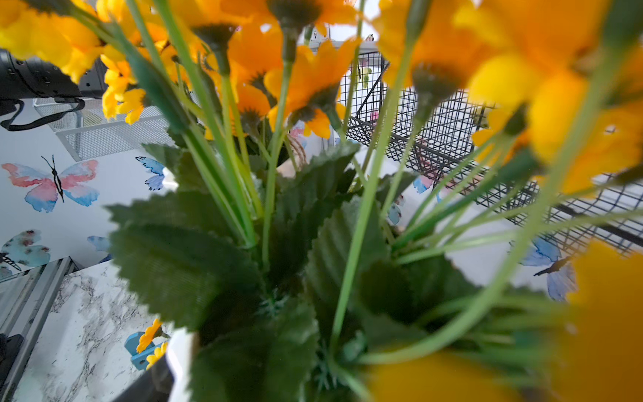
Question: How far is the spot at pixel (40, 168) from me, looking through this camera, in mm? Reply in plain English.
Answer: Roughly 546 millimeters.

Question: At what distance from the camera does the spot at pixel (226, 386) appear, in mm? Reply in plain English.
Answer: 65 millimeters from the camera.

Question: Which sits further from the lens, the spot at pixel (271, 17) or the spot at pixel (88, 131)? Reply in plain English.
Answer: The farther one is the spot at pixel (88, 131).

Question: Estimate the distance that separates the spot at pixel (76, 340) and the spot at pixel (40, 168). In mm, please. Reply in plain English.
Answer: Estimated: 350 millimeters.

